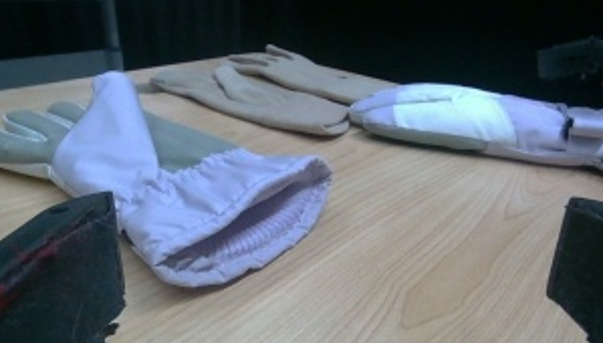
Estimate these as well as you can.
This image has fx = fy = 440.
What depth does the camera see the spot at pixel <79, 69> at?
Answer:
1704 mm
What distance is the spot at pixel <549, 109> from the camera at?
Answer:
347 mm
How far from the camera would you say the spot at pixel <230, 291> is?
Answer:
195 mm
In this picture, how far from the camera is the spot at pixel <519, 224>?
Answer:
263 mm
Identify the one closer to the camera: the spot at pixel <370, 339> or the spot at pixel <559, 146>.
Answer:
the spot at pixel <370, 339>
